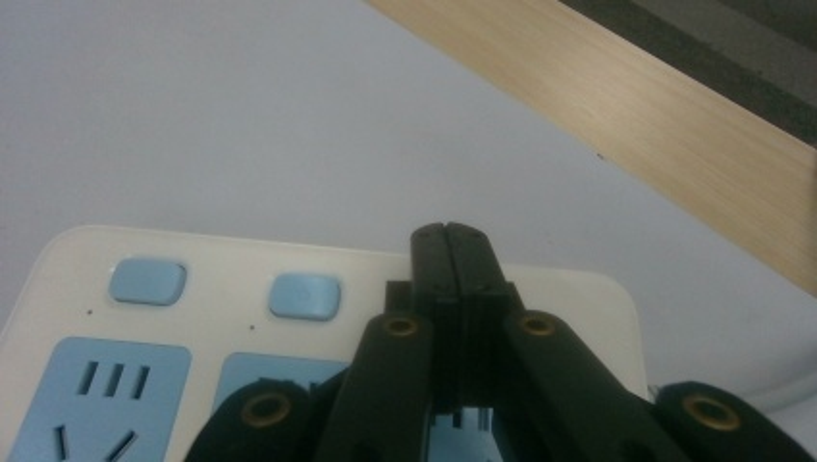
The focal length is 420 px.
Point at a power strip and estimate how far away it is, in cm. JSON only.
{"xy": [318, 337], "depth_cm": 10.9}
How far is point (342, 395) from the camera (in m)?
0.057
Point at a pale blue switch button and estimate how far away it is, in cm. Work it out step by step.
Location: (303, 295)
Edge pixels: (268, 297), (340, 297)
Size in the image = 340 - 268 = 72 px
Physical size ~ 1.9 cm
Depth = focal length * physical size / size in the image = 420 * 1.9 / 72 = 11.1 cm
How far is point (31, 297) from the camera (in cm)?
10.9
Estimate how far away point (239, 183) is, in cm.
16.1
